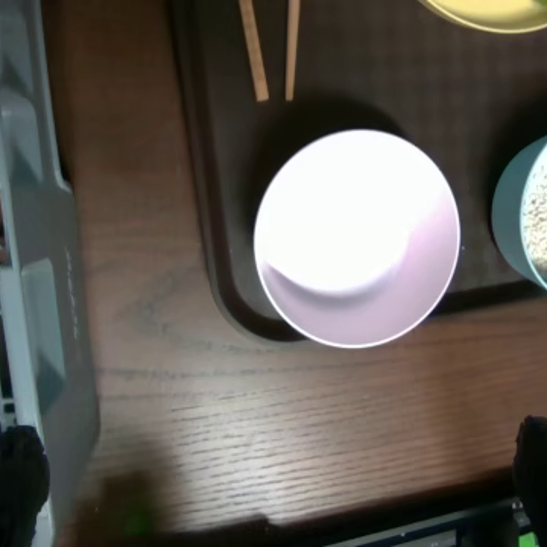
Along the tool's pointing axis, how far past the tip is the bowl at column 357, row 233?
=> 22.2 centimetres
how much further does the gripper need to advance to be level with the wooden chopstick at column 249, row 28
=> 25.0 centimetres
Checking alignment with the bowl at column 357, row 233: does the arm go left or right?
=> Right
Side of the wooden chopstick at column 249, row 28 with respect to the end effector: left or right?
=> Left
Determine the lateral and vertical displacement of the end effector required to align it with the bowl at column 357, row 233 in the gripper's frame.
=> 5.5 centimetres right, 4.2 centimetres down
